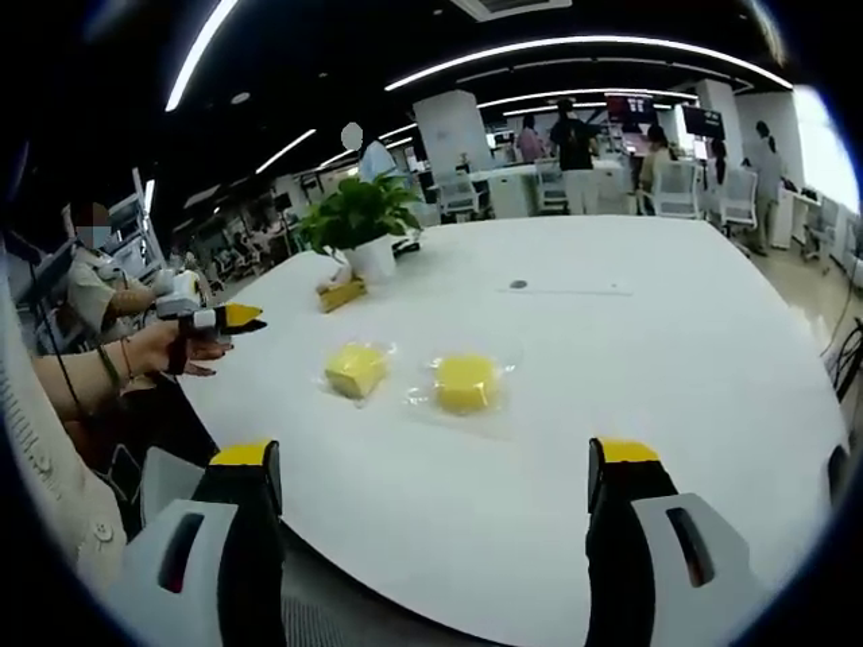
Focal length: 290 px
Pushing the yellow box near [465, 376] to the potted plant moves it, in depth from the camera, farther
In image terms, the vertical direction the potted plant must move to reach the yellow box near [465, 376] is down.
